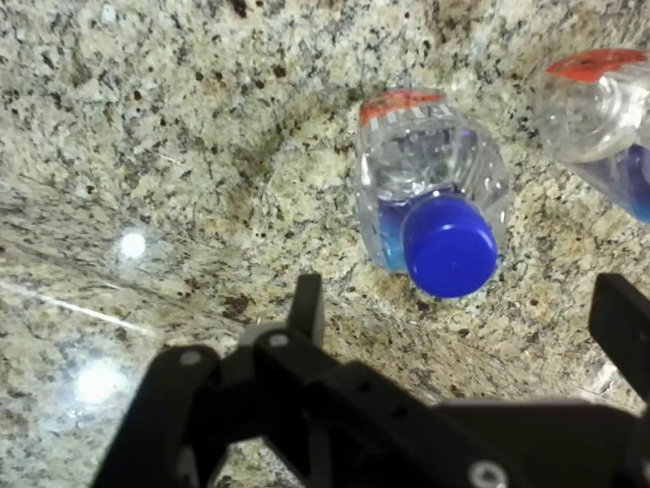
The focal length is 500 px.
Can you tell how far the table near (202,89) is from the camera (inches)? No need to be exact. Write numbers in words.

thirteen inches

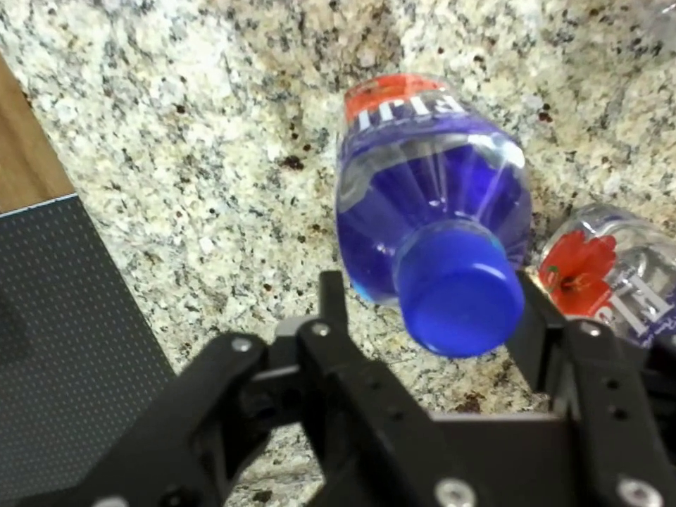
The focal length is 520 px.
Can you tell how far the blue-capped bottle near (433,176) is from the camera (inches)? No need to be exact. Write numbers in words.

six inches

